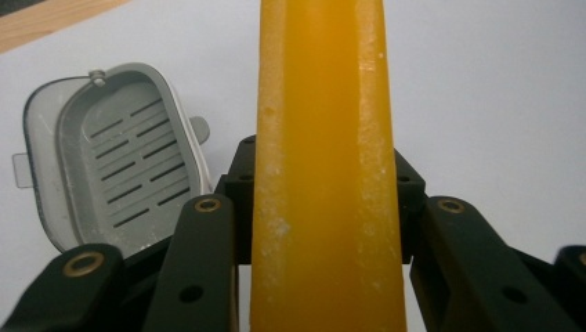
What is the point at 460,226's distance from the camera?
7.0 cm

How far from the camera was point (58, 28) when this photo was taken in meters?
0.27

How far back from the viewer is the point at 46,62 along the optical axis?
0.25 metres

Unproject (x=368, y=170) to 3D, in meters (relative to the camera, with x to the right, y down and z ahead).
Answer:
(0.018, 0.001, 0.073)

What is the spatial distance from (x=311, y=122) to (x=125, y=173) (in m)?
0.16

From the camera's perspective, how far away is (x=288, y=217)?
71mm

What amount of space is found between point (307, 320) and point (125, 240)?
15.6 cm

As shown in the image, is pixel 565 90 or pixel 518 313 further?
pixel 565 90

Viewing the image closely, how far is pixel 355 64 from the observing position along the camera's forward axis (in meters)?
0.08

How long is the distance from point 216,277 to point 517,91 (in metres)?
0.31

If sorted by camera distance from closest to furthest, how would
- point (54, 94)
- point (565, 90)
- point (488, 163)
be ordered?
point (54, 94)
point (488, 163)
point (565, 90)

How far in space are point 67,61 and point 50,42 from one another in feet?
0.08

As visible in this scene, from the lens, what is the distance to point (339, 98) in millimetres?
76

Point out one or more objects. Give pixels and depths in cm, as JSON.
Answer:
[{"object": "bar", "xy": [325, 76], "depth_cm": 7.7}, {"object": "grey slotted dish", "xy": [114, 157], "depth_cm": 19.5}]

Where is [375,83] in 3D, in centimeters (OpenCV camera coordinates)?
(2.1, -2.2, 7.8)

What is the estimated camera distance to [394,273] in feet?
0.22

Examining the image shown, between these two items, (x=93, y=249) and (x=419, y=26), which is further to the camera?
(x=419, y=26)

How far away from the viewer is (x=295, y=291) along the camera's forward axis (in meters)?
0.07
